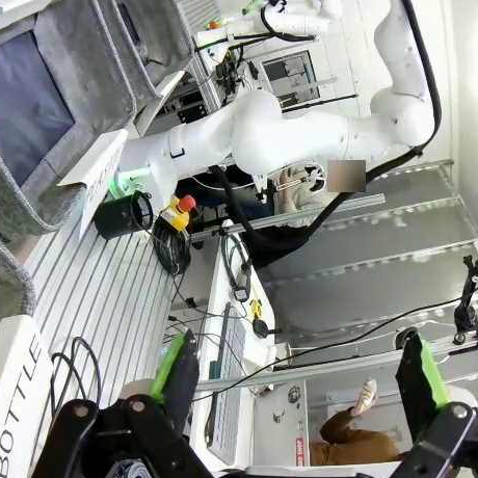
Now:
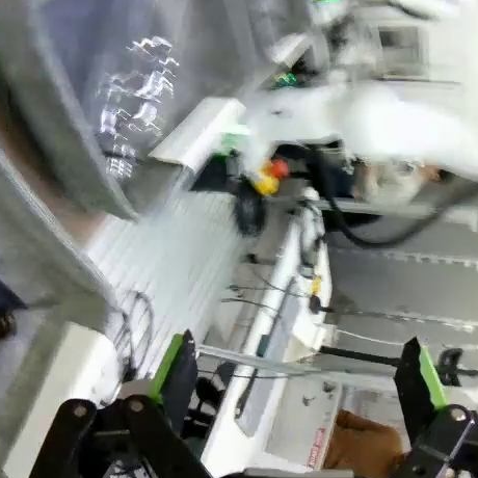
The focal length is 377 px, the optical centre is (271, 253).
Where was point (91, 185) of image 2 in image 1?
[4, 204]
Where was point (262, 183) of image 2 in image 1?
[174, 219]
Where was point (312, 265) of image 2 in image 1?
[244, 288]
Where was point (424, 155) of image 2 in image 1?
[309, 146]
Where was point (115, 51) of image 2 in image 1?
[11, 105]
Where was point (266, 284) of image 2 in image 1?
[203, 313]
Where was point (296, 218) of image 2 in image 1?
[219, 249]
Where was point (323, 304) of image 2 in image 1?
[270, 328]
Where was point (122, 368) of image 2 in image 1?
hidden
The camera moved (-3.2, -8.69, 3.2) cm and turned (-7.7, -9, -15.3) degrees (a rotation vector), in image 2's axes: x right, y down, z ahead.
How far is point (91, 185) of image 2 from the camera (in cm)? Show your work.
In image 1: (4, 204)
Lens distortion: too large to triangulate
Depth ≈ 27.0 cm
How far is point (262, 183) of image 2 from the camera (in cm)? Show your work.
In image 1: (174, 219)
Lens distortion: small
Corrected for the turn = (174, 219) rotated by (7.7, 9, 15.3) degrees = (252, 152)
Parallax in y = 152 - 183 = -31 px
Pixels from centre = 152 - 253 = -101 px
Depth = (focal length * move down - pixels from centre * move ahead) / parallax = (377 * (-8.69) - (-101) * 3.2) / (-31) = (-3276.13 - (-323.2)) / (-31) = -2952.93 / (-31) = 95.3 cm
